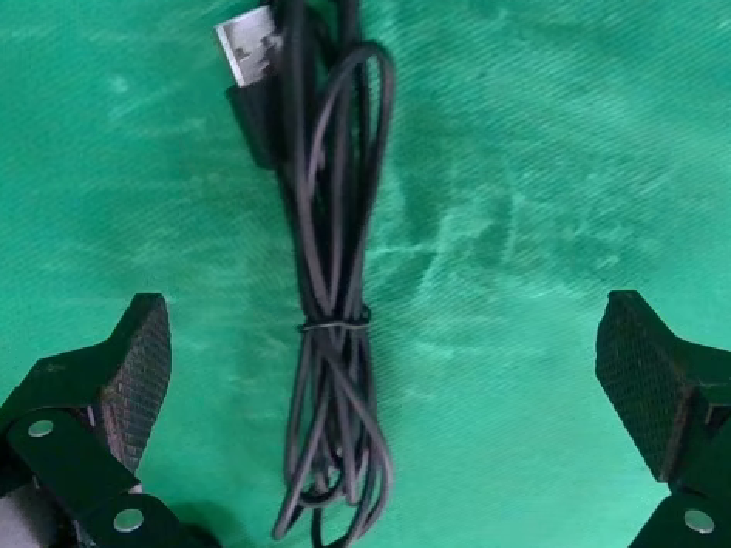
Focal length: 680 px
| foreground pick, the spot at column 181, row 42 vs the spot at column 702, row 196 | The spot at column 181, row 42. |
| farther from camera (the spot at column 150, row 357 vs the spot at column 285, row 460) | The spot at column 285, row 460. |
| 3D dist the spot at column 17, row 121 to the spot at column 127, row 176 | 2.5 centimetres. |
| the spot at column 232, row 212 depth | 15.7 centimetres. |
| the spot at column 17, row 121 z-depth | 14.3 centimetres. |
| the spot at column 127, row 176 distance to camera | 15.1 centimetres. |
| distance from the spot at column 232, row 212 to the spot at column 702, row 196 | 11.7 centimetres. |
